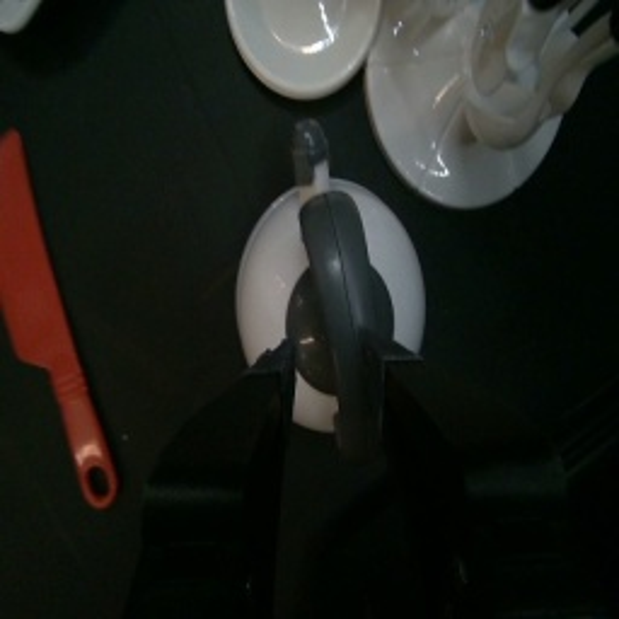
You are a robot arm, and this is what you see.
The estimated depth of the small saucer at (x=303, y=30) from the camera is 221mm.
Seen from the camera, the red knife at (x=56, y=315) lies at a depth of 239mm.
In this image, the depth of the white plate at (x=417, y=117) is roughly 221mm.
